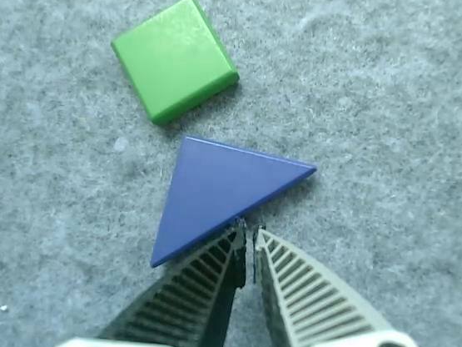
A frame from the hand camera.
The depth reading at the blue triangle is one hundred twenty-seven millimetres.
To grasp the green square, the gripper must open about thirty-four millimetres.
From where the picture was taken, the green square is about one hundred thirty-four millimetres away.
